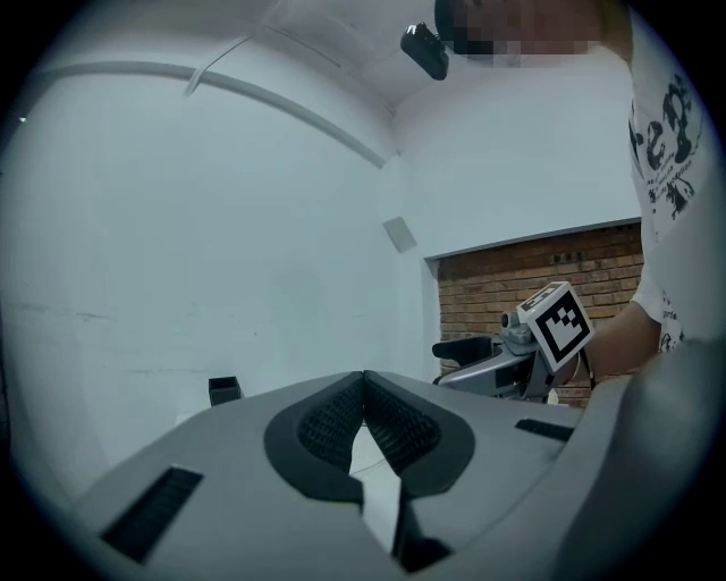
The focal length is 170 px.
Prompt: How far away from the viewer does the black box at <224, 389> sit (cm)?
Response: The camera is 40.6 cm from the black box at <224, 389>.

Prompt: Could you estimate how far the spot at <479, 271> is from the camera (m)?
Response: It's 1.009 m away.

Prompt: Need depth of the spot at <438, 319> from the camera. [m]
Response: 1.156 m or so.

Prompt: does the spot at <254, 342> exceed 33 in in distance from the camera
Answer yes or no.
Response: No

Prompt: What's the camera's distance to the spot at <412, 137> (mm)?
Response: Around 1316 mm.

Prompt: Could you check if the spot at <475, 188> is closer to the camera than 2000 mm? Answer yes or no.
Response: Yes

